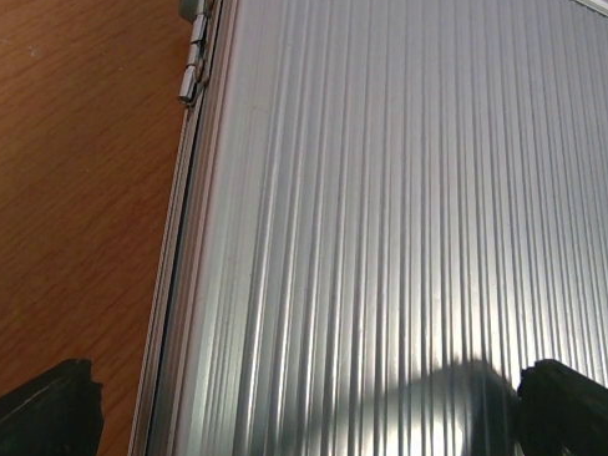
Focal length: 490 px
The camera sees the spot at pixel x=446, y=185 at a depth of 10.3 centimetres.
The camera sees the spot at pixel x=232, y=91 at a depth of 8.8 centimetres.
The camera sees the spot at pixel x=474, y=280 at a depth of 9.9 centimetres.
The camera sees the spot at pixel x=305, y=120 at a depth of 9.3 centimetres.
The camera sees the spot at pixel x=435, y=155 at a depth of 10.4 centimetres.
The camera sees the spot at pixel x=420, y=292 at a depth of 9.3 centimetres.
